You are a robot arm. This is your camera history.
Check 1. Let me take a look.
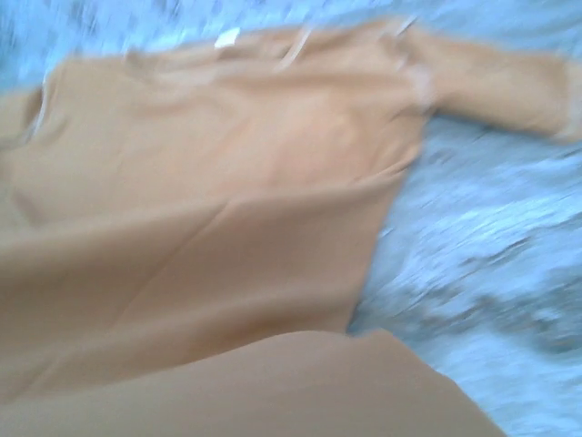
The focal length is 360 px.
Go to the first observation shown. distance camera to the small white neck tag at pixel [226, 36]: 44.0cm
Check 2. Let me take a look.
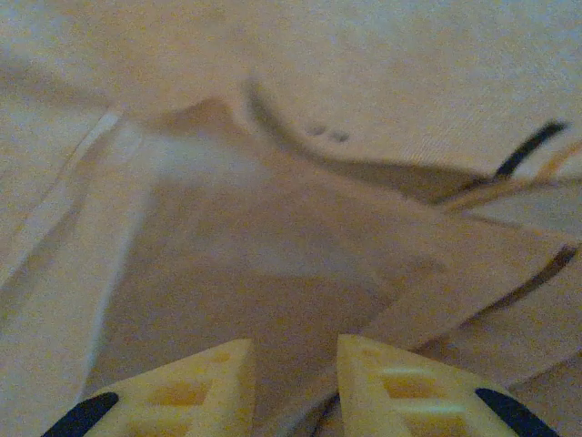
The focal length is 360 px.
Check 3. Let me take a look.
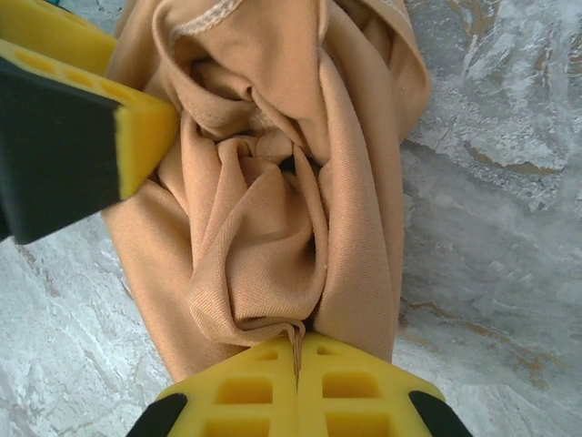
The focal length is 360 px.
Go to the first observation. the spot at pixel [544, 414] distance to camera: 17.4cm
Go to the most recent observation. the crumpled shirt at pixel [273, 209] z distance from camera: 9.9cm
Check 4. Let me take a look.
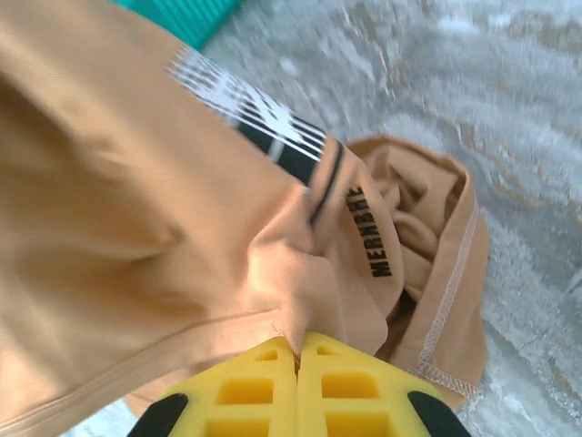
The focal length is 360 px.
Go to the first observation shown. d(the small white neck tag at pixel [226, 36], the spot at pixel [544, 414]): 46.6cm
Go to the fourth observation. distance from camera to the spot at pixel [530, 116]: 23.1cm
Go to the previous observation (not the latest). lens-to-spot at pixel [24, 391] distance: 28.2cm
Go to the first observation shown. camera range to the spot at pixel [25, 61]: 48.5cm
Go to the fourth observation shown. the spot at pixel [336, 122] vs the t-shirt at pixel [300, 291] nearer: the t-shirt at pixel [300, 291]
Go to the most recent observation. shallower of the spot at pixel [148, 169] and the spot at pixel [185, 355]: the spot at pixel [148, 169]
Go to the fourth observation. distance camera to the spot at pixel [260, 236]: 9.3cm
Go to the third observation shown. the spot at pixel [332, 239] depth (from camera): 9.0cm
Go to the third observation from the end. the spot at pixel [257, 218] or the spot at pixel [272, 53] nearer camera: the spot at pixel [257, 218]
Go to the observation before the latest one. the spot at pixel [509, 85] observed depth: 16.2cm
